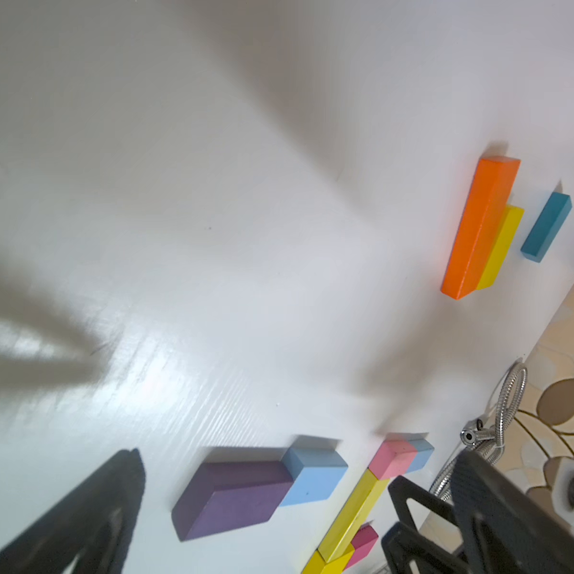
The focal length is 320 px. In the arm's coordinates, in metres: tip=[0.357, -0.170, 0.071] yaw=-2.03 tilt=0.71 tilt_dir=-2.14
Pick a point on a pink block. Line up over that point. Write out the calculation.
Pink block: pixel (392, 459)
Where the gripper would land: (213, 363)
Gap right in the picture ≈ 0.141 m
Gap up in the picture ≈ -0.183 m
Picture right, in the arm's axes = (cos(yaw), sin(yaw)) = (cos(-2.03), sin(-2.03)) = (-0.443, -0.896)
Picture up, in the arm's axes = (-sin(yaw), cos(yaw)) = (0.896, -0.443)
Move = gap right * picture right + gap up * picture up = 0.141 * (-0.443, -0.896) + (-0.183) * (0.896, -0.443) = (-0.226, -0.045) m
Target = tip + move = (0.357, -0.170) + (-0.226, -0.045) = (0.131, -0.215) m
Distance to move = sqrt((-0.226)^2 + (-0.045)^2) = 0.230 m
Lined up before the move (within 0.02 m)? 0.230 >= 0.02, so no
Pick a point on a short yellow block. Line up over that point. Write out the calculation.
Short yellow block: pixel (370, 487)
Where the gripper would land: (213, 363)
Gap right in the picture ≈ 0.119 m
Gap up in the picture ≈ -0.205 m
Picture right, in the arm's axes = (cos(yaw), sin(yaw)) = (cos(-2.03), sin(-2.03)) = (-0.443, -0.896)
Picture up, in the arm's axes = (-sin(yaw), cos(yaw)) = (0.896, -0.443)
Move = gap right * picture right + gap up * picture up = 0.119 * (-0.443, -0.896) + (-0.205) * (0.896, -0.443) = (-0.236, -0.016) m
Target = tip + move = (0.357, -0.170) + (-0.236, -0.016) = (0.121, -0.186) m
Distance to move = sqrt((-0.236)^2 + (-0.016)^2) = 0.237 m
Lined up before the move (within 0.02 m)? 0.237 >= 0.02, so no
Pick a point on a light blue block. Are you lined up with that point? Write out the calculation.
Light blue block: pixel (316, 467)
Where the gripper would land: (213, 363)
Gap right in the picture ≈ 0.047 m
Gap up in the picture ≈ -0.099 m
Picture right, in the arm's axes = (cos(yaw), sin(yaw)) = (cos(-2.03), sin(-2.03)) = (-0.443, -0.896)
Picture up, in the arm's axes = (-sin(yaw), cos(yaw)) = (0.896, -0.443)
Move = gap right * picture right + gap up * picture up = 0.047 * (-0.443, -0.896) + (-0.099) * (0.896, -0.443) = (-0.110, 0.002) m
Target = tip + move = (0.357, -0.170) + (-0.110, 0.002) = (0.247, -0.168) m
Distance to move = sqrt((-0.110)^2 + 0.002^2) = 0.110 m
Lined up (within 0.02 m)? 0.110 >= 0.02, so no
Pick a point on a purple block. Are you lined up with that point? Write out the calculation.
Purple block: pixel (233, 495)
Where the gripper would land: (213, 363)
Gap right in the picture ≈ -0.006 m, ignoring height (the point only appears right of the landing spot because of the viewpoint)
Gap up in the picture ≈ -0.064 m
Picture right, in the arm's axes = (cos(yaw), sin(yaw)) = (cos(-2.03), sin(-2.03)) = (-0.443, -0.896)
Picture up, in the arm's axes = (-sin(yaw), cos(yaw)) = (0.896, -0.443)
Move = gap right * picture right + gap up * picture up = -0.006 * (-0.443, -0.896) + (-0.064) * (0.896, -0.443) = (-0.055, 0.034) m
Target = tip + move = (0.357, -0.170) + (-0.055, 0.034) = (0.302, -0.136) m
Distance to move = sqrt((-0.055)^2 + 0.034^2) = 0.065 m
Lined up (within 0.02 m)? 0.065 >= 0.02, so no
